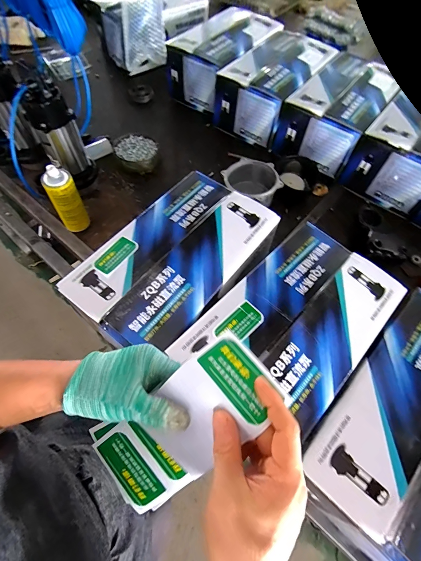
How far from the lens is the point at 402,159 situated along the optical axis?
754 millimetres

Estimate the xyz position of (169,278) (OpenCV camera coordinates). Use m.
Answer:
(-0.076, -0.004, 0.534)

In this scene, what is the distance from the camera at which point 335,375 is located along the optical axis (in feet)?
1.521

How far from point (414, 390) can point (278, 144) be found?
31.70 inches

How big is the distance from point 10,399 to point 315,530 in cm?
127.9

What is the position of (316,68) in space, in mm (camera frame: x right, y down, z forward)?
(343, -686, 941)

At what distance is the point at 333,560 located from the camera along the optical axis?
42.26 inches

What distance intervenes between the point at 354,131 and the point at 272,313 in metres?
0.623

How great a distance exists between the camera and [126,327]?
49.0 centimetres

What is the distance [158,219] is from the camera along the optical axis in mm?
607

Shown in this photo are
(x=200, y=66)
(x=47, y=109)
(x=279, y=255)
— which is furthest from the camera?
(x=200, y=66)

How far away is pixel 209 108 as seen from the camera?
3.513 ft

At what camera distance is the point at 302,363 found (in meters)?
0.464

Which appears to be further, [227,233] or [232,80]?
[232,80]

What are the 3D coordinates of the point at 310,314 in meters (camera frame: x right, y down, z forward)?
(0.174, 0.059, 0.506)

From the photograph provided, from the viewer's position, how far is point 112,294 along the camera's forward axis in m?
0.513

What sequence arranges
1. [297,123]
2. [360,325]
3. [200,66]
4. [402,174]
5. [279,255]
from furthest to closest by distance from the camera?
[200,66]
[297,123]
[402,174]
[279,255]
[360,325]

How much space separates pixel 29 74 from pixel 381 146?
0.867 m

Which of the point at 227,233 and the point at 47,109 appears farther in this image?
the point at 47,109

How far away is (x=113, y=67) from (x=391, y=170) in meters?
1.172

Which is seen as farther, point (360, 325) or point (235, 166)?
point (235, 166)

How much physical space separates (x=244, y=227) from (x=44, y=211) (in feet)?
1.893

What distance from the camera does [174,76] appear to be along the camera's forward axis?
1060 millimetres
